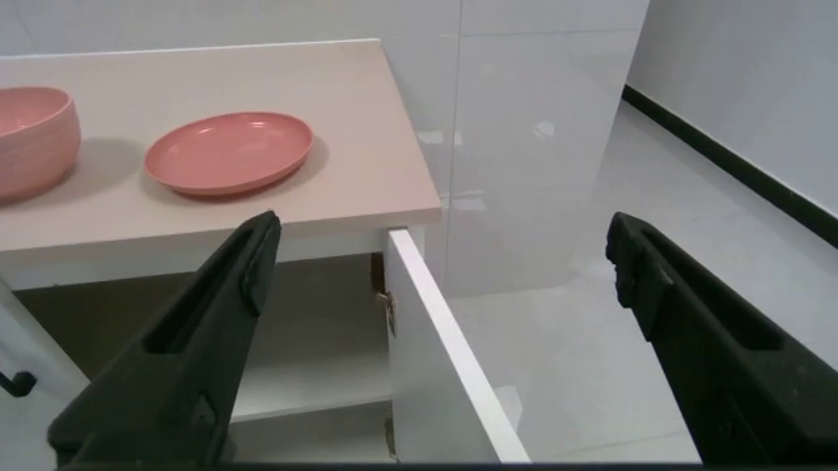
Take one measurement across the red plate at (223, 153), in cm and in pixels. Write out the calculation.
Physical size ≈ 15.9 cm
Opposite edges: (147, 153), (307, 153)
Apparent size = 307 − 147 = 160 px
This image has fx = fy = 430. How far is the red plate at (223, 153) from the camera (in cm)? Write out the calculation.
Depth = focal length × physical size ÷ apparent size = 430 × 15.9 ÷ 160 = 42.7 cm
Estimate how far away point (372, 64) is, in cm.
66.4
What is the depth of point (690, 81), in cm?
163.1
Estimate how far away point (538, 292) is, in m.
1.23
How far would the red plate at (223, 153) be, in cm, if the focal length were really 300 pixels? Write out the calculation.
Depth = focal length × physical size ÷ apparent size = 300 × 15.9 ÷ 160 = 29.8 cm
